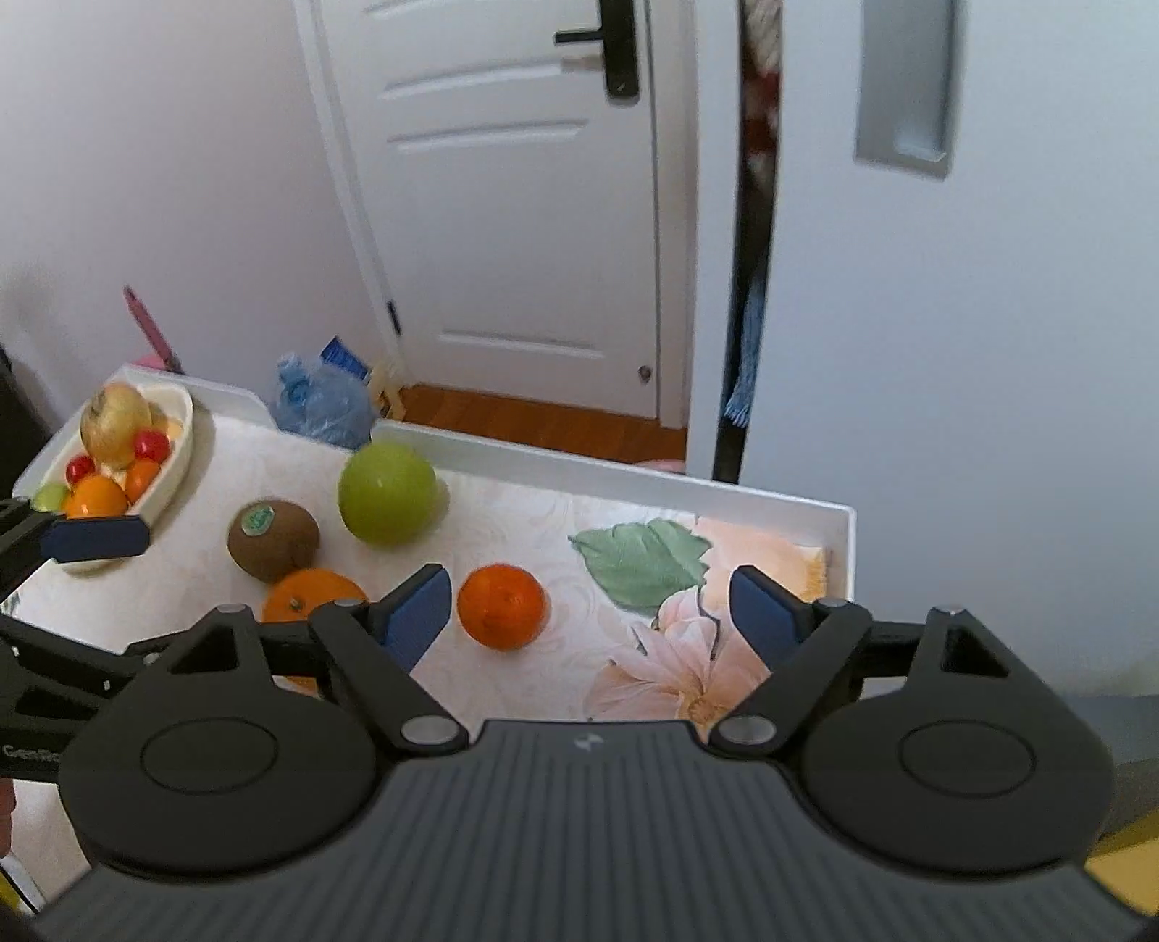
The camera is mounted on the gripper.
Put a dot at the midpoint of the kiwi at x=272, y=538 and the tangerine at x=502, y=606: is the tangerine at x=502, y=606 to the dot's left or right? right
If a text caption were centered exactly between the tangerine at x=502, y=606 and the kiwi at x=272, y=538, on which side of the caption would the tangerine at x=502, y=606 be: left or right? right
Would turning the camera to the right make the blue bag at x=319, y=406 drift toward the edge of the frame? yes
